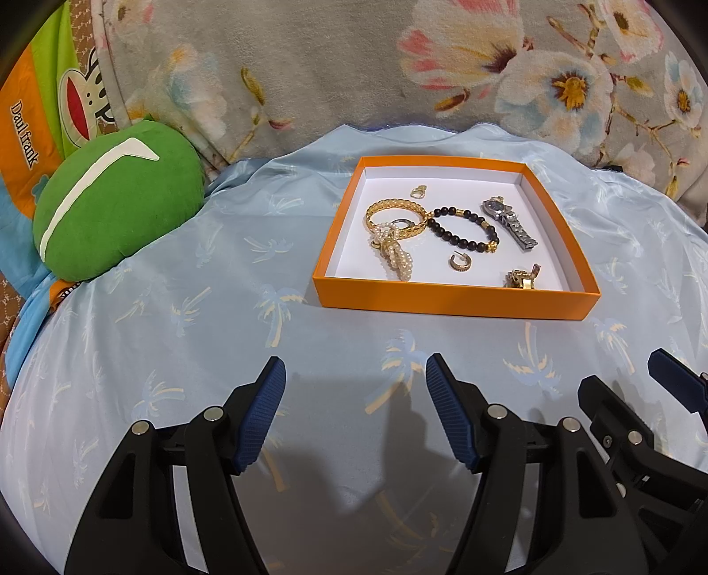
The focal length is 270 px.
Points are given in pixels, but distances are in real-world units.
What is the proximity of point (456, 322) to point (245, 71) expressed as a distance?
0.427 metres

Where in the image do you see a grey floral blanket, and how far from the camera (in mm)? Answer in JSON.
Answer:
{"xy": [398, 67], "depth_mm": 276}

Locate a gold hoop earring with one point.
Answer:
(460, 262)

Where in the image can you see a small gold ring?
(418,191)

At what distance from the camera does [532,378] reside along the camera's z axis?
0.133m

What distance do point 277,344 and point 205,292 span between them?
98 mm

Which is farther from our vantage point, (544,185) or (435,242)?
(544,185)

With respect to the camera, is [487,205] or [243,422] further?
[487,205]

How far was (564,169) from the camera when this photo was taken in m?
0.258

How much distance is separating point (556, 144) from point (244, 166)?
1.730 ft

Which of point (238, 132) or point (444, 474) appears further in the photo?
point (238, 132)

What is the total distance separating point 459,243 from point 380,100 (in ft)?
0.849

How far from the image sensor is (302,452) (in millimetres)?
120

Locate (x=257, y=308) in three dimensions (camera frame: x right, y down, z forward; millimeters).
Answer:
(-74, 16, 201)

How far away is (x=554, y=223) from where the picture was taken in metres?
0.203

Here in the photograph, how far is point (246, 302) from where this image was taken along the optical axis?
20.5 cm

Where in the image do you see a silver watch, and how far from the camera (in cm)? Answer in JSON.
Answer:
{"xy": [509, 221], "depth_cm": 22.6}

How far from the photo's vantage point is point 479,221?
23.7 centimetres

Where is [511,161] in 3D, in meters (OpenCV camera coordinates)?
(0.190, -0.152, 0.263)

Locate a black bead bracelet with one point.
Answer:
(460, 239)

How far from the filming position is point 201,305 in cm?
20.7

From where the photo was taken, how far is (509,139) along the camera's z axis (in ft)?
0.938

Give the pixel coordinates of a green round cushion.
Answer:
(115,212)
